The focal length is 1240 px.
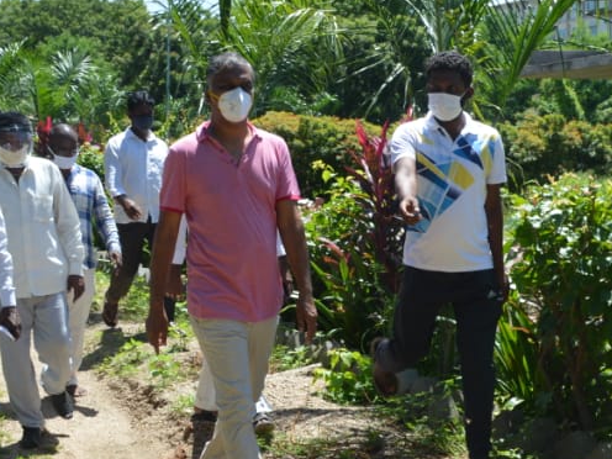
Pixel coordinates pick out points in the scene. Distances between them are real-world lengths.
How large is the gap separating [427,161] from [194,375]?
10.6ft

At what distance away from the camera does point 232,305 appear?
207 inches

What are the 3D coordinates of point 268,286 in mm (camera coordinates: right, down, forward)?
(-160, 248, 5341)

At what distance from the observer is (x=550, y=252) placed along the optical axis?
19.4 feet

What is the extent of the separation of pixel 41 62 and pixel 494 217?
24900 mm

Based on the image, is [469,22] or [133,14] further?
[133,14]

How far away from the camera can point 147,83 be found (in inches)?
1711

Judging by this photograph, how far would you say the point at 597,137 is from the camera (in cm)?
2435

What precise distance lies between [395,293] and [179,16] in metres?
6.38

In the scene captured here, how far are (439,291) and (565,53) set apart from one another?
9264mm

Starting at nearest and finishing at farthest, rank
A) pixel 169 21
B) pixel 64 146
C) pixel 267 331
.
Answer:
pixel 267 331
pixel 64 146
pixel 169 21

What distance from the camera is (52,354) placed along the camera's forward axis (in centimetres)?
784

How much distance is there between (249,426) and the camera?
5259mm

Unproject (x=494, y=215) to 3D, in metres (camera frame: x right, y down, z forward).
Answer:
(0.89, -0.07, 5.86)

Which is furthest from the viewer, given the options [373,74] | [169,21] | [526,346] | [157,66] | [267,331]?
[157,66]

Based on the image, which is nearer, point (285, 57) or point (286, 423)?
point (286, 423)

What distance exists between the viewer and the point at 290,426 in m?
6.90

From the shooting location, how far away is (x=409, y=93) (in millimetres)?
10958

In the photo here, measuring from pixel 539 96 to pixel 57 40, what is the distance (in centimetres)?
1480

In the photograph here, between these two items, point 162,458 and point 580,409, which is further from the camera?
point 162,458

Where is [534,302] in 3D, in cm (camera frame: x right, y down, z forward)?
(119, 38, 642)

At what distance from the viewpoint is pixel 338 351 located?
778 centimetres

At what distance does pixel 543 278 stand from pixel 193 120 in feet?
32.5
